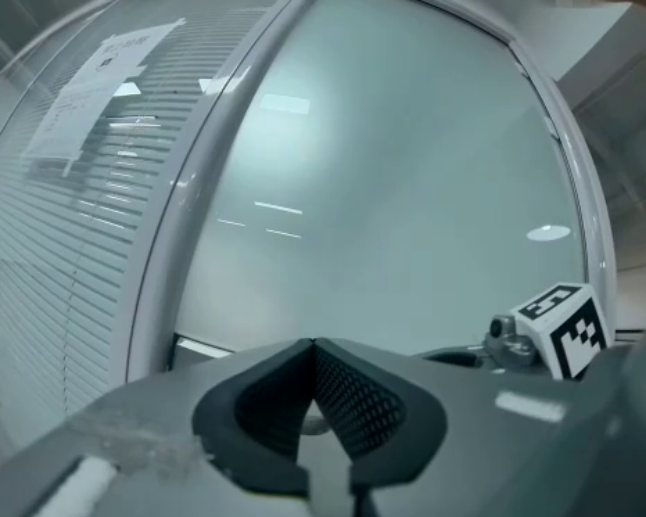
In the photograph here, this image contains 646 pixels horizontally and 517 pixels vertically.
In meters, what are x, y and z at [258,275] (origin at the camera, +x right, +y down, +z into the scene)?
(-0.080, 0.022, 0.253)

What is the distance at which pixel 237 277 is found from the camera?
0.249 m

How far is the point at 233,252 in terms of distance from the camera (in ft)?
0.823

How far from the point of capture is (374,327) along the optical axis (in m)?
0.268

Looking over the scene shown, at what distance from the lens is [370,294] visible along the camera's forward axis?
0.272m

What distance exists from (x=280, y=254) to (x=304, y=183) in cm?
10.3

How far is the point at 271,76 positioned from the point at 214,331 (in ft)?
1.405

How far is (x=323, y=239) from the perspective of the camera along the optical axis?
0.271 metres

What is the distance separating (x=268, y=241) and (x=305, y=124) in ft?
0.647

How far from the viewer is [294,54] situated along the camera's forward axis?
302 millimetres

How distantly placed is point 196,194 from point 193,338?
185mm

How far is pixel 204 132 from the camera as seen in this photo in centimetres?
22.5

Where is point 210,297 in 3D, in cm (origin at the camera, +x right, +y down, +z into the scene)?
(-14.0, 5.2, 24.1)

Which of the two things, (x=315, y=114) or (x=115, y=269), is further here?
(x=315, y=114)

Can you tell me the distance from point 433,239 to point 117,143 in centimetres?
51.9

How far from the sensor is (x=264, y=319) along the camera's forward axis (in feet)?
0.817

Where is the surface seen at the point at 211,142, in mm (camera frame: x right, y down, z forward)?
(-148, -153, 228)

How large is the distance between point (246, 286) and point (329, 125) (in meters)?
0.273

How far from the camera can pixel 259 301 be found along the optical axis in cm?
25.0
